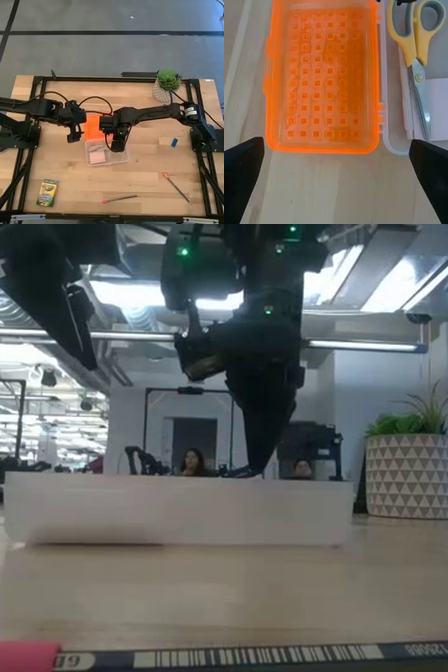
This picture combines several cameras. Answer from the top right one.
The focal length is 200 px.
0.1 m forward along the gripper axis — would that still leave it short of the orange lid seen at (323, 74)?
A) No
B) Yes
B)
